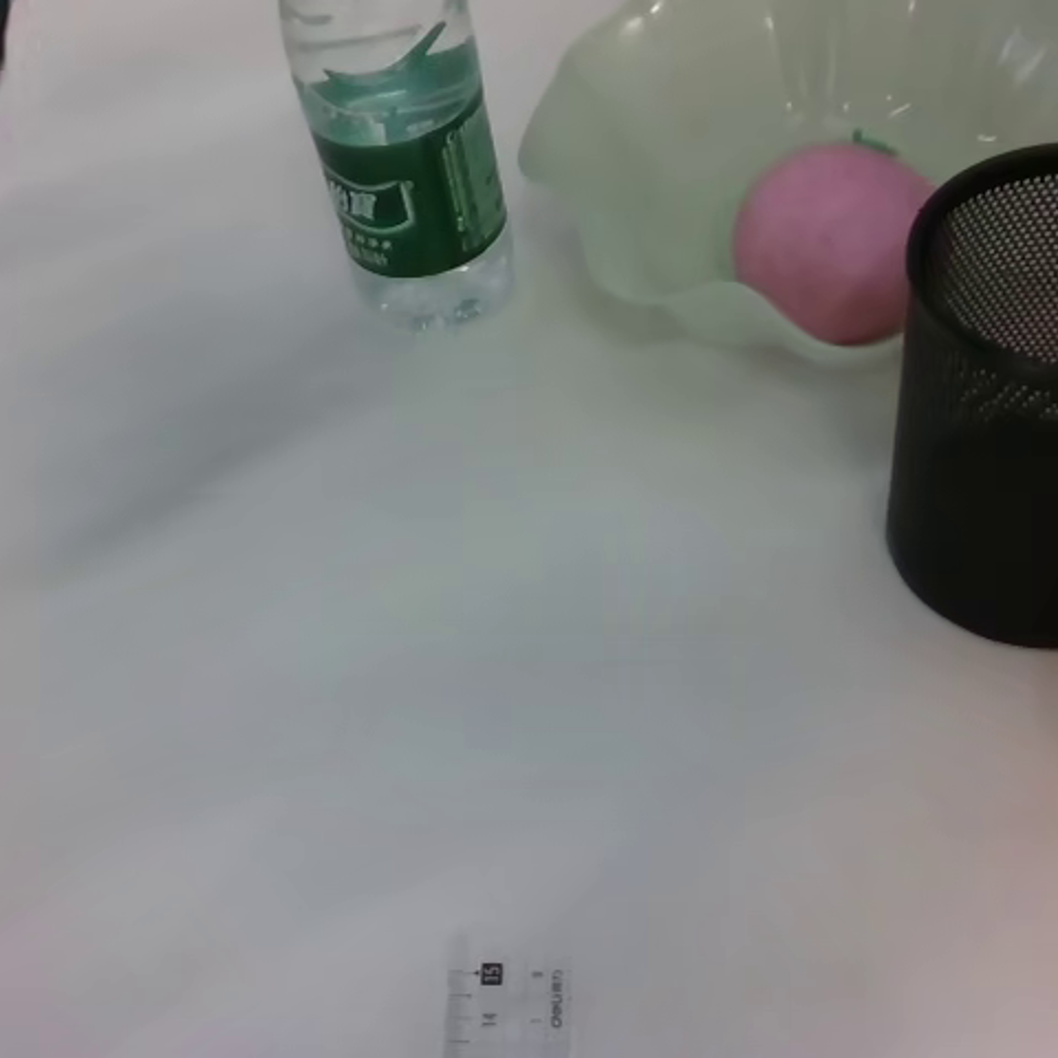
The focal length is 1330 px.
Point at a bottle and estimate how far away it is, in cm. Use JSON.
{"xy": [386, 76], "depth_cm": 40.7}
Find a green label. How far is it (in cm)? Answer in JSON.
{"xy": [422, 208], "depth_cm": 43.8}
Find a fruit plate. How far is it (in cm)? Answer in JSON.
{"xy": [679, 98], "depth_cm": 50.4}
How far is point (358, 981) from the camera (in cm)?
33.2
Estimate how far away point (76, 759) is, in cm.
39.0
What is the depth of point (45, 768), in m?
0.389
